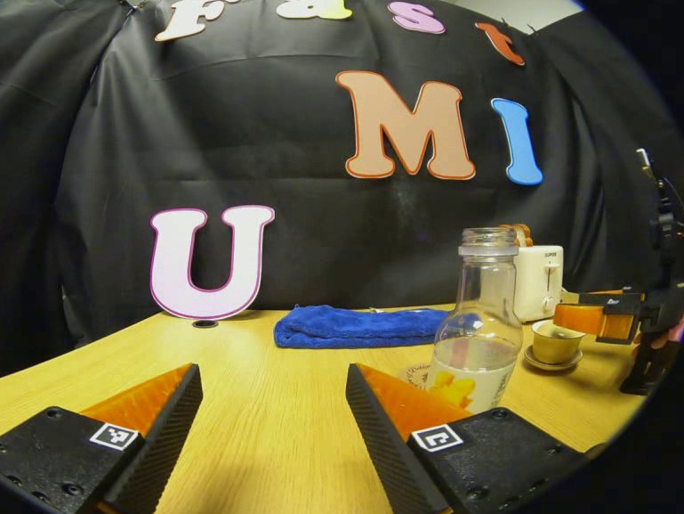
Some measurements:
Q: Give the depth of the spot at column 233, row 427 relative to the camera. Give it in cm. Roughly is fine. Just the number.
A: 19
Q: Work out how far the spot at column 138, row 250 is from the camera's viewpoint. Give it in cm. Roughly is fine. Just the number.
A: 53
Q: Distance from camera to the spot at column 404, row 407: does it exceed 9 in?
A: no
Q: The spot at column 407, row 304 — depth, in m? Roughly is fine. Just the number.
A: 0.66
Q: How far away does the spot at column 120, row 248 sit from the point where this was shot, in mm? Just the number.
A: 520
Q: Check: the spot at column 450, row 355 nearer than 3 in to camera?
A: no
